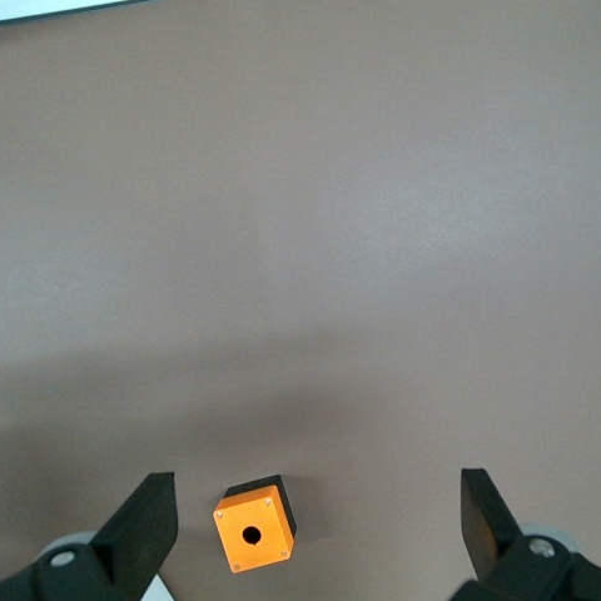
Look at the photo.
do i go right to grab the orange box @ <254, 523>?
no
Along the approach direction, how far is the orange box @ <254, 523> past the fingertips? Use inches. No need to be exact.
14 inches
